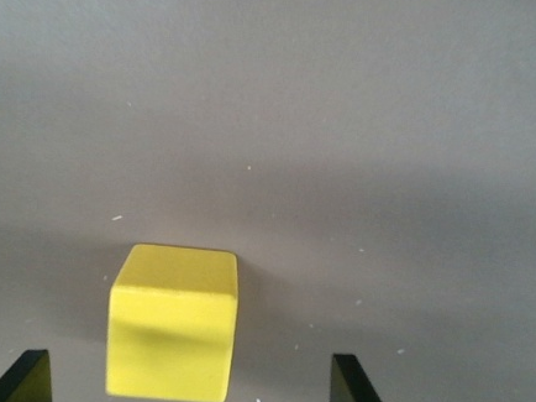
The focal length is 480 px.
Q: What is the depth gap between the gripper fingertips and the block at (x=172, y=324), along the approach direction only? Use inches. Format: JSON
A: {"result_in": 0.9}
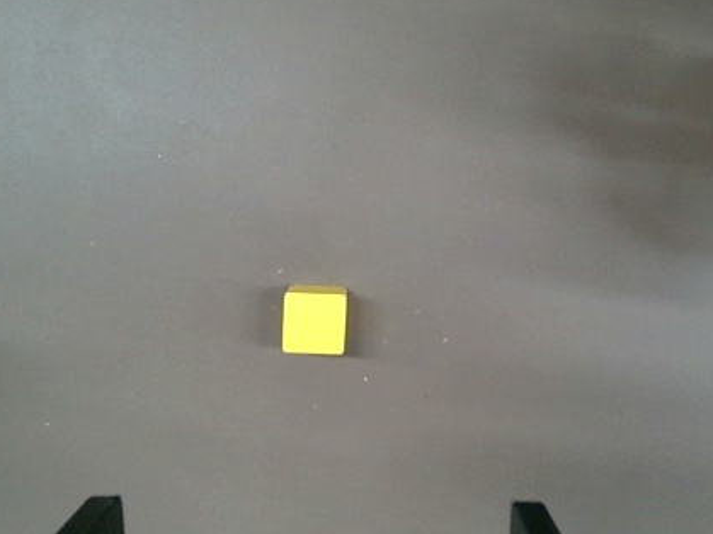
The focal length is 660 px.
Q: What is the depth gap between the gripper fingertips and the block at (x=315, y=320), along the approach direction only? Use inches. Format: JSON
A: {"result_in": 14.3}
